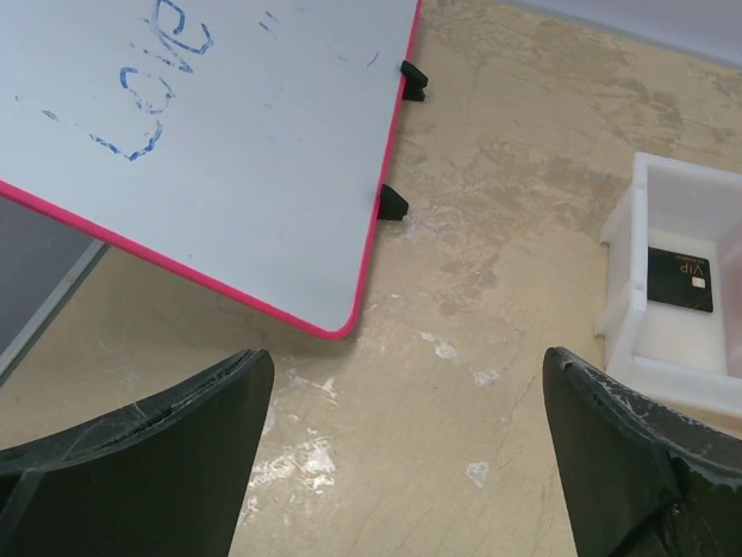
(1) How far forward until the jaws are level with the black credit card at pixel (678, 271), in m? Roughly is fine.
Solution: Roughly 0.22 m
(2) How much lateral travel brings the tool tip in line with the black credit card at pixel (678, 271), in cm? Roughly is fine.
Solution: 22 cm to the right
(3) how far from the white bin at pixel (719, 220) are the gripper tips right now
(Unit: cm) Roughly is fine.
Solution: Roughly 39 cm
